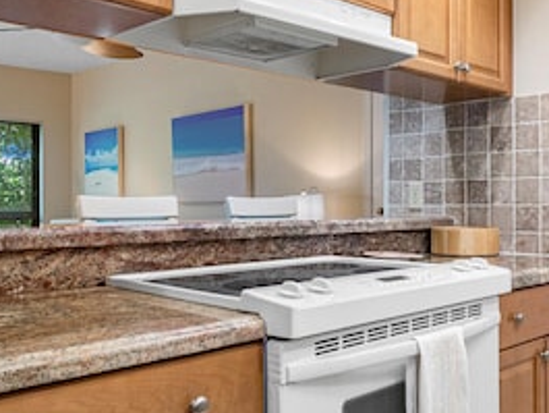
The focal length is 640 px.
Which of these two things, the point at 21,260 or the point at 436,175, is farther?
the point at 436,175

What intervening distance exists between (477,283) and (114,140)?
1515 mm

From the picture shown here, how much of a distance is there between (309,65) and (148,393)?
4.59 feet

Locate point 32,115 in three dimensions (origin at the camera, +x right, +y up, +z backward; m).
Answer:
(-0.84, 0.32, -2.30)

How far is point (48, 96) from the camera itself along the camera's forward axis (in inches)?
90.6

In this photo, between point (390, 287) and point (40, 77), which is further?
point (40, 77)

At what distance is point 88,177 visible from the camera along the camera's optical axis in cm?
239

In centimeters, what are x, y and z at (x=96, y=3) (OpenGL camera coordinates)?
(-37, 43, -136)

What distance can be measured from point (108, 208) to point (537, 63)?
5.54ft

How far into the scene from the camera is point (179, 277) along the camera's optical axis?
1.58m

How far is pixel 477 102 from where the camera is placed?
251 cm

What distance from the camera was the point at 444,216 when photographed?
8.22 ft

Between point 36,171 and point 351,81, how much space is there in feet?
3.74

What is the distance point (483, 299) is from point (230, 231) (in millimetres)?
708

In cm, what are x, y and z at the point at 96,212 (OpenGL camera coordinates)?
(-62, -2, -231)

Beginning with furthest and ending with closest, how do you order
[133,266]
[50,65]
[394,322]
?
[50,65], [133,266], [394,322]

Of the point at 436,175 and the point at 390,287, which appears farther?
the point at 436,175

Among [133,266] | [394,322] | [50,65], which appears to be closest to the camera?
[394,322]

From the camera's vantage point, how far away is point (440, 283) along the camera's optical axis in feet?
4.69

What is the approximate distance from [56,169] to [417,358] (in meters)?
1.50

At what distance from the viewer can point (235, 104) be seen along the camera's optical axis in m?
2.54

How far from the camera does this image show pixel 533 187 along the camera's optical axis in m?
2.35

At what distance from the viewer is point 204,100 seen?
2.55 meters
